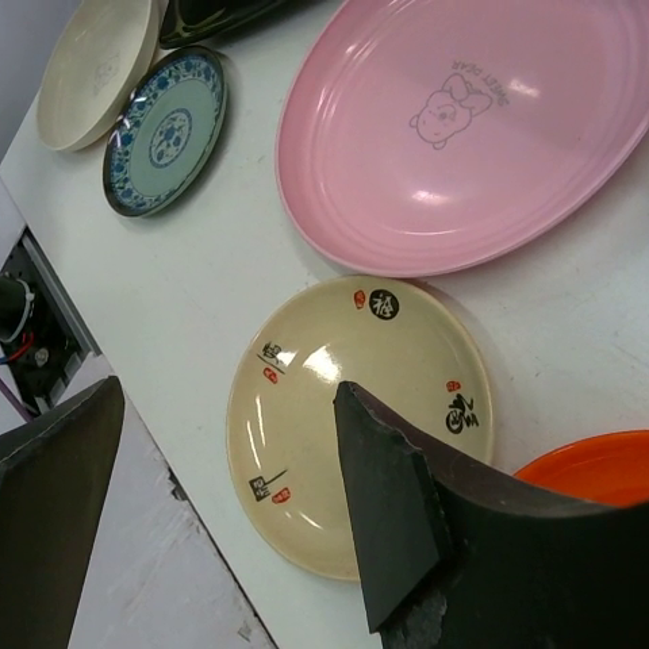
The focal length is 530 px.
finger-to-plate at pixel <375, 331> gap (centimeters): 15
